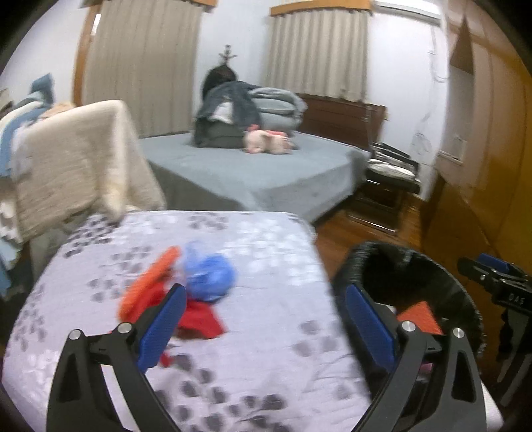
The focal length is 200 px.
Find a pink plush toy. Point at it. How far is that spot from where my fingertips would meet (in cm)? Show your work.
Where the fingertips would meet: at (265, 279), depth ≈ 13.1 cm
Pink plush toy: at (257, 140), depth ≈ 121.0 cm
Ahead = object depth - fingertip depth = 121.0 - 13.1 = 107.9 cm
Right of the fingertips ≈ -5.0 cm
Down from the fingertips ≈ -57.9 cm
Total distance = √(ahead² + right² + down²) = √(107.9² + (-5.0)² + (-57.9)²) = 122.6 cm
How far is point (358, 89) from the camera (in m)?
1.802
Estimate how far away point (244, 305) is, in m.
0.270
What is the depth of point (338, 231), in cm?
141.1
